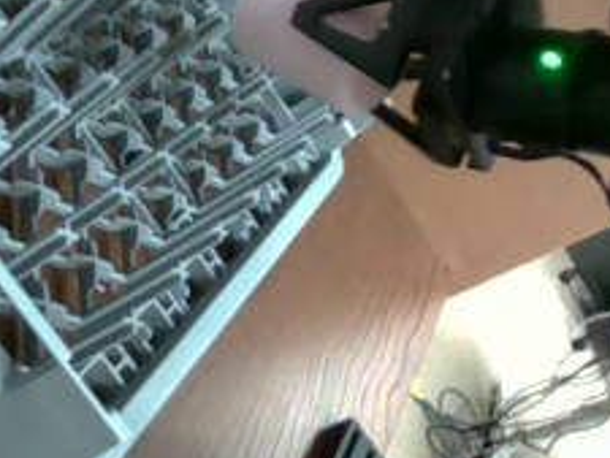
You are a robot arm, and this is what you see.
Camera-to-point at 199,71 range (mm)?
723
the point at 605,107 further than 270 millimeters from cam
Yep
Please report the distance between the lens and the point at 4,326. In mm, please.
403
